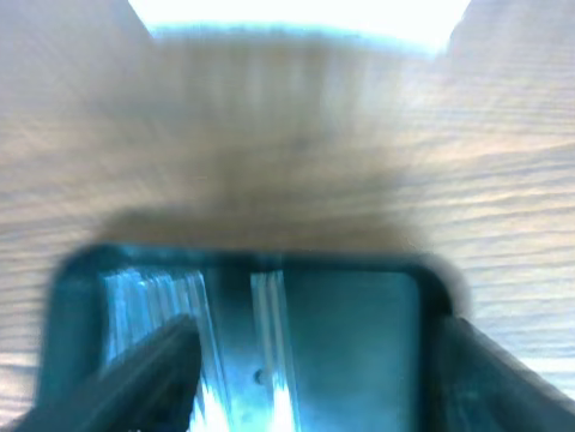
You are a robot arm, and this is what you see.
Q1. Based on this photo, what's the distance between the spot at 351,95 and the tray at 70,301? (in m)
A1. 0.184

Q2. What distance separates the tray at 70,301 from the camera? (in m)
A2. 0.194

Q3. Given 0.1 m, is the spot at 198,297 nearer the camera than that? Return a boolean.
A3. False

Q4. So how far away from us is the spot at 532,413 in this picture? (in m)
A4. 0.057

Q5. Is the spot at 374,251 nearer than 0.09 m to the camera or not? Return a boolean.
A5. False

Q6. Give me the range from the camera to the spot at 173,288. (in m)
A6. 0.213

